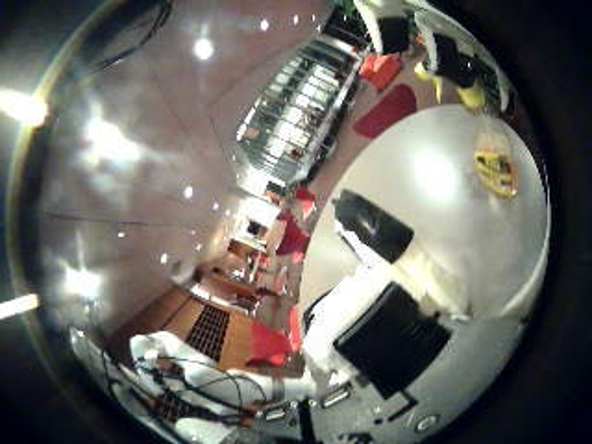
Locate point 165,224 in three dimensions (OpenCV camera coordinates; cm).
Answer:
(-271.9, 11.8, 236.3)

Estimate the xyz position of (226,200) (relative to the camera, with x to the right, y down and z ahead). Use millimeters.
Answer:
(-2490, -696, 5005)

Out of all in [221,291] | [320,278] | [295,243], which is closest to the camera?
[320,278]

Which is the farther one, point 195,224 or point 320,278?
point 195,224

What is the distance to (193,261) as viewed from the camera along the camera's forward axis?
4195mm

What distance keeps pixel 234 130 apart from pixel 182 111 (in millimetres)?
1949

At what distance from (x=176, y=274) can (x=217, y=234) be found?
2258 mm

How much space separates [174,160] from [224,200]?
297.7 centimetres

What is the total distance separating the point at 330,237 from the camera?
647 millimetres

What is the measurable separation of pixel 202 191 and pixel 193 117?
6.544ft

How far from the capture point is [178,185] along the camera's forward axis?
92.60 inches

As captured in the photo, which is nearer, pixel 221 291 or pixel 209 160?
pixel 209 160

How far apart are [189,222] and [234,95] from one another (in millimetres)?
3384

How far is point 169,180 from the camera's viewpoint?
202.2 cm

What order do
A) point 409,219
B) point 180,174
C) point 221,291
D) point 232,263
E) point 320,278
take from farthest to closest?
point 232,263, point 221,291, point 180,174, point 320,278, point 409,219

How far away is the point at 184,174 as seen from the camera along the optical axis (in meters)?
2.375

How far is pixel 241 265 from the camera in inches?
233.75

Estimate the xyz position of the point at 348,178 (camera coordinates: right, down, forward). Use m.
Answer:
(0.300, -0.220, 0.717)

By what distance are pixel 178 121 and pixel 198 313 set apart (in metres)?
4.547

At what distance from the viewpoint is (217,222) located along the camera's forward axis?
16.384ft

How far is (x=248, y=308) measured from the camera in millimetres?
4210

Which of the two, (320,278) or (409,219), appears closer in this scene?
(409,219)

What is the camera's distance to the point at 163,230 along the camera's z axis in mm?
2348
